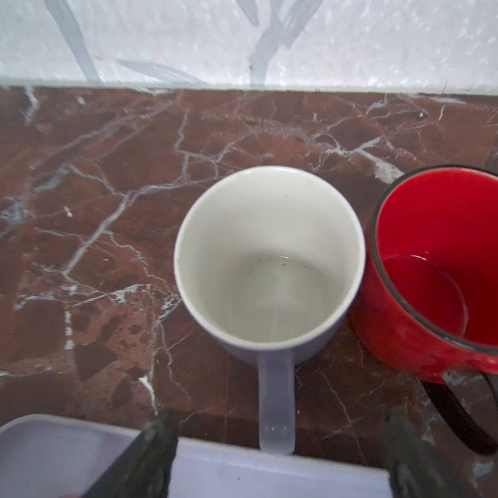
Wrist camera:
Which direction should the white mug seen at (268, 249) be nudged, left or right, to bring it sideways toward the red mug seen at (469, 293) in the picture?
right
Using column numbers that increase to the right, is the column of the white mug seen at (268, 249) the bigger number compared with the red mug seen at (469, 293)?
no
